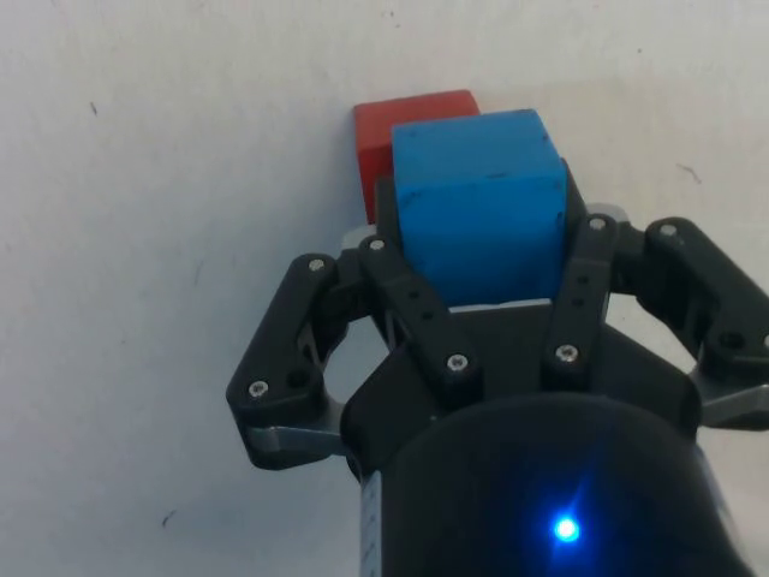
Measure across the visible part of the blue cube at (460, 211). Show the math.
True size ≈ 4.3 cm
Endpoints: (398, 219), (564, 200)
Apparent size = √((564 - 398)² + (219 - 200)²) = 167 px
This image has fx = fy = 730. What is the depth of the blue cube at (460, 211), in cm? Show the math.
Depth = focal length × true size / apparent size = 730 × 4.3 / 167 = 18.8 cm
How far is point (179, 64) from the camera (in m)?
0.291
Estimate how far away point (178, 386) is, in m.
0.380
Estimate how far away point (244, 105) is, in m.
0.301
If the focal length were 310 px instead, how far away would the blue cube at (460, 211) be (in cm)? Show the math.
Depth = focal length × true size / apparent size = 310 × 4.3 / 167 = 8.0 cm
